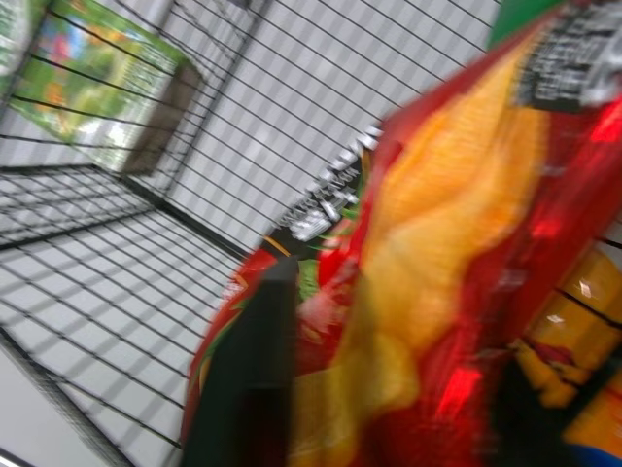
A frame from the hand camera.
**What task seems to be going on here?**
Handling a packaged item at a wire basket

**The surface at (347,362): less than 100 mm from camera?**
Yes.

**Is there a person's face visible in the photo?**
No, there is no person's face in view.

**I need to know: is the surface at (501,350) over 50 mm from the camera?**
Yes.

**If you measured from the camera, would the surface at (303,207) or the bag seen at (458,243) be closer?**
bag seen at (458,243)

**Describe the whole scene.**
A shiny, mostly red package with yellow-orange pictures on it fills much of the view, blurred and very close to the camera. Around it is a black wire basket or rack with a pale surface behind it. A green printed box is at the upper left, and something yellow shows at the right edge.

